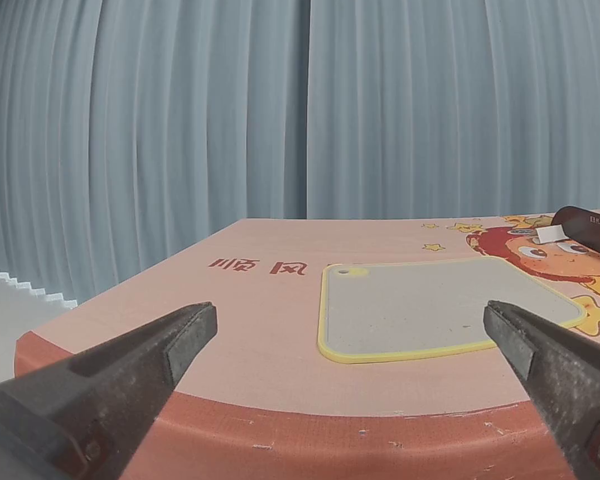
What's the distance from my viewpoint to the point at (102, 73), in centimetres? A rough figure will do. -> 123cm.
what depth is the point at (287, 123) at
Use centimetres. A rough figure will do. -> 108cm.
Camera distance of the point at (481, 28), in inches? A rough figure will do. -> 34in.
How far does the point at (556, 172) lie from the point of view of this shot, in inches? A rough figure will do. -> 38in.
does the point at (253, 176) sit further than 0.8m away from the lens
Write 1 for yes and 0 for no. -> 1
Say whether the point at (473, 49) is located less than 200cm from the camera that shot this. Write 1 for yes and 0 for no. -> 1
